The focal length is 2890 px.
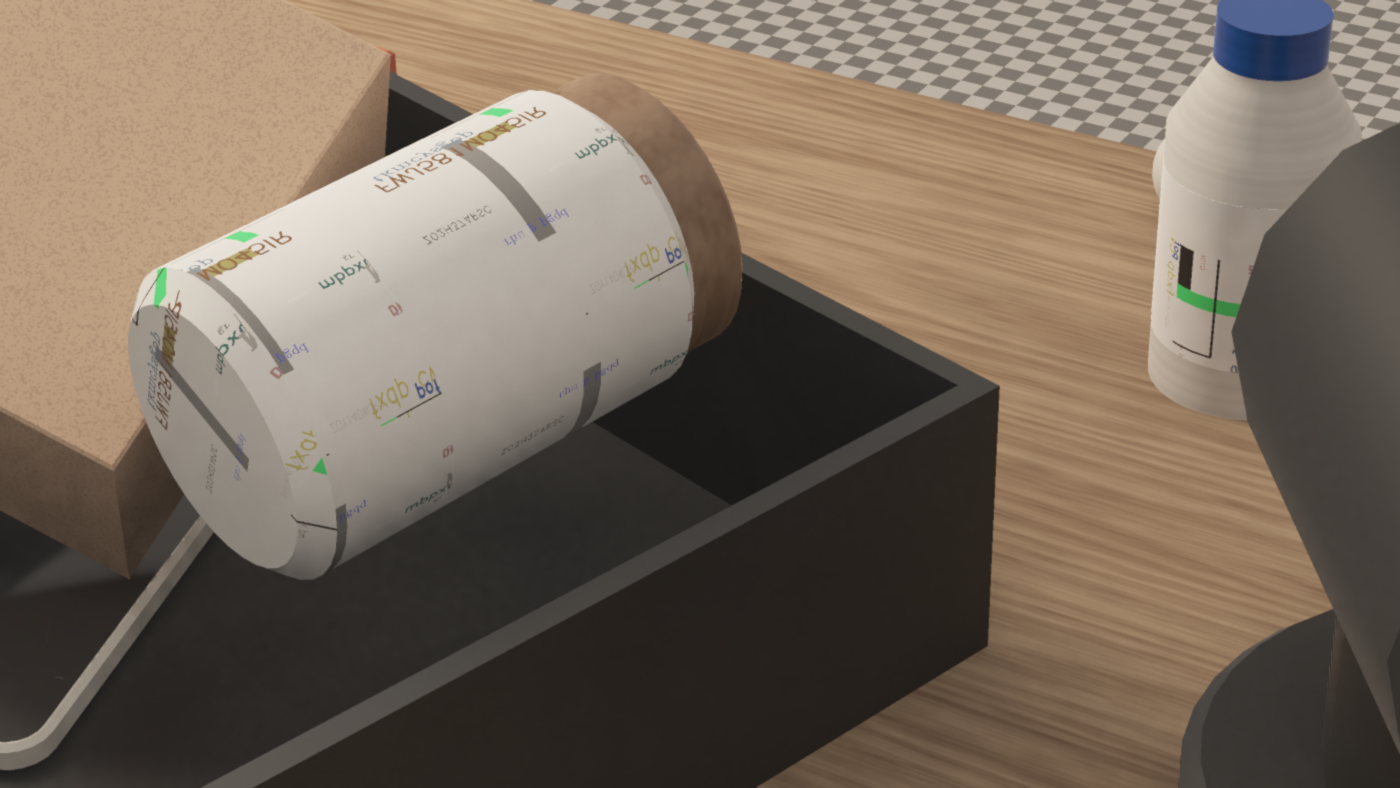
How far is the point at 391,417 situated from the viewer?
612 millimetres

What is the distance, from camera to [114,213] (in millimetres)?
679

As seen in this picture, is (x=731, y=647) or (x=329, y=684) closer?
(x=731, y=647)

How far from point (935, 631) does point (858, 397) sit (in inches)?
2.33

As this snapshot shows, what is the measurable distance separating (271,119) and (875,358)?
156mm

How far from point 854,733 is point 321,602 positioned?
0.460ft

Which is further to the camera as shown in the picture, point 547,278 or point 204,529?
point 204,529

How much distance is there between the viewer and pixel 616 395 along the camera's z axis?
0.661 meters

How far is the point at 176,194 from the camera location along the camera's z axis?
0.684 metres

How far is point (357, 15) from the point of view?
1.025 meters

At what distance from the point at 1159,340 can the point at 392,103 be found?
0.731 feet

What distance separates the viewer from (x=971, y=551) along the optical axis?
68.6 centimetres

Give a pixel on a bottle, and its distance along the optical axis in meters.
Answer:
(1237, 184), 0.755 meters

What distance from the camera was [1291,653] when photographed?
64.5 cm

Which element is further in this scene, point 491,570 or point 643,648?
point 491,570

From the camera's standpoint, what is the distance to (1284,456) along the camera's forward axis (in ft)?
1.900

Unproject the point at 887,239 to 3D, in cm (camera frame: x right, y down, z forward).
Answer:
(5.7, -4.7, 88.1)

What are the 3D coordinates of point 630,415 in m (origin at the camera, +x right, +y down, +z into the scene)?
(-0.019, 0.006, 0.775)
